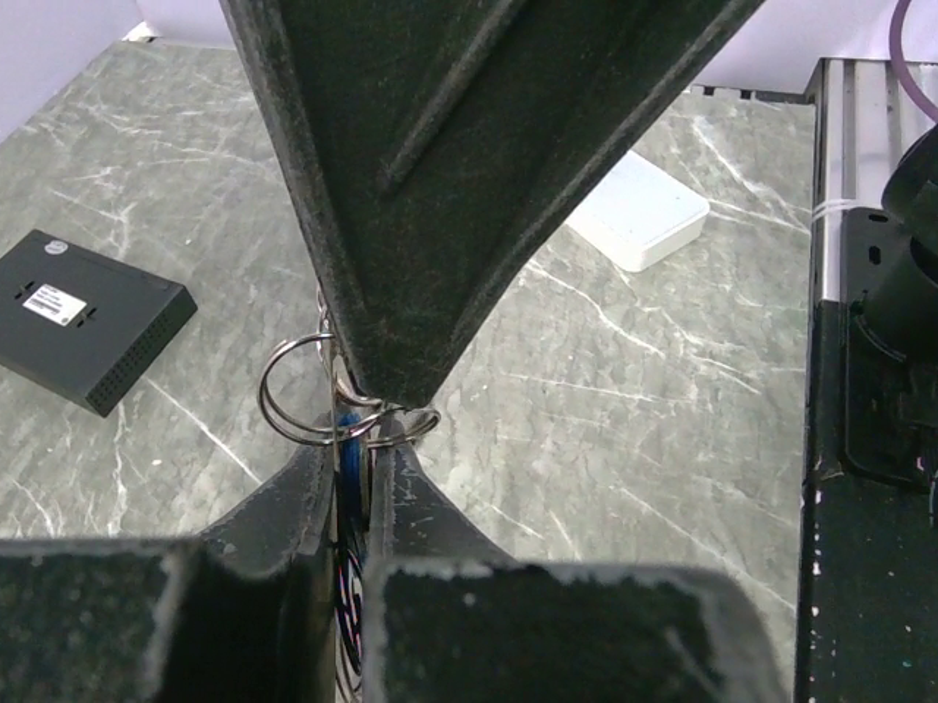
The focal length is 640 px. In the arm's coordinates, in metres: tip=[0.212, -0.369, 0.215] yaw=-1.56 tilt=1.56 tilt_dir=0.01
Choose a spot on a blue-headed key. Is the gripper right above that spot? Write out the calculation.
Blue-headed key: pixel (351, 459)
Going straight down, the gripper lands at: (434, 645)
Error right in the picture ≈ 0.003 m
Error up in the picture ≈ -0.023 m, after correcting for the viewing angle (in raw pixels, the point is above the landing spot)
Picture right, in the arm's axes = (cos(yaw), sin(yaw)) = (cos(-1.56), sin(-1.56)) = (0.011, -1.000)
Picture up, in the arm's axes = (-sin(yaw), cos(yaw)) = (1.000, 0.011)
Move = error right × picture right + error up × picture up = 0.003 × (0.011, -1.000) + (-0.023) × (1.000, 0.011) = (-0.023, -0.003) m
New position = tip + move = (0.212, -0.369) + (-0.023, -0.003) = (0.189, -0.372) m
Distance to move = √((-0.023)² + (-0.003)²) = 0.023 m
Lined up (within 0.02 m)? 0.023 ≥ 0.02, so no
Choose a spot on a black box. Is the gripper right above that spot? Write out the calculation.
Black box: pixel (66, 318)
Going straight down, the gripper lands at: (434, 645)
Error right in the picture ≈ -0.240 m
Error up in the picture ≈ 0.206 m
Picture right, in the arm's axes = (cos(yaw), sin(yaw)) = (cos(-1.56), sin(-1.56)) = (0.011, -1.000)
Picture up, in the arm's axes = (-sin(yaw), cos(yaw)) = (1.000, 0.011)
Move = error right × picture right + error up × picture up = -0.240 × (0.011, -1.000) + 0.206 × (1.000, 0.011) = (0.203, 0.242) m
New position = tip + move = (0.212, -0.369) + (0.203, 0.242) = (0.415, -0.127) m
Distance to move = √(0.203² + 0.242²) = 0.316 m
Lined up (within 0.02 m)? 0.316 ≥ 0.02, so no
